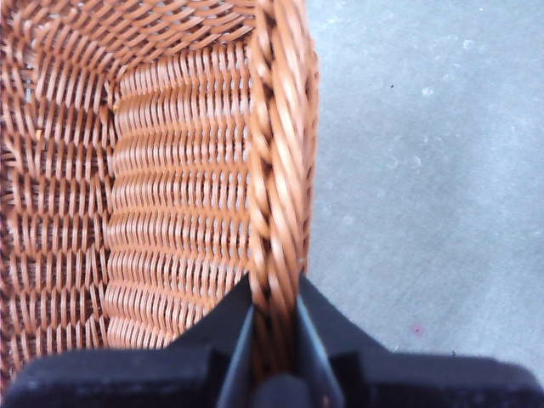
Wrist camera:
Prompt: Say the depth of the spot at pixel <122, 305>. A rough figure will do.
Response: Approximately 22 cm

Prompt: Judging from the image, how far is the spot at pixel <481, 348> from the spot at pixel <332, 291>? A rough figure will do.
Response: Approximately 14 cm

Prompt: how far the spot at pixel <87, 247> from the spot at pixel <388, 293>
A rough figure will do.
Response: Approximately 27 cm

